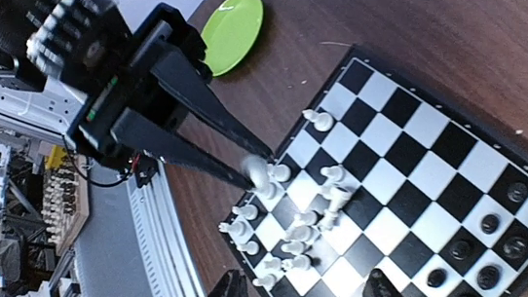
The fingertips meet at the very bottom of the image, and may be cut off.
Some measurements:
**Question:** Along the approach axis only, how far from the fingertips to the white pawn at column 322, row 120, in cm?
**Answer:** Around 24.3 cm.

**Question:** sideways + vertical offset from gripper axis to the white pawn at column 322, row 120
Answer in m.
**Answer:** Right 0.023 m; down 0.061 m.

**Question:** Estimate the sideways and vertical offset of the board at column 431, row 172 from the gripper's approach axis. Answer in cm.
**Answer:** Right 11.1 cm; down 7.0 cm.

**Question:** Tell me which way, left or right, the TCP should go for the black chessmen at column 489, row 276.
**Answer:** Right.

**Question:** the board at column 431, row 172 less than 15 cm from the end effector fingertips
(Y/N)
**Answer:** N.

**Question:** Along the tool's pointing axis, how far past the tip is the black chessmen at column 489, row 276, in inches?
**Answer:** Around 2.8 in.

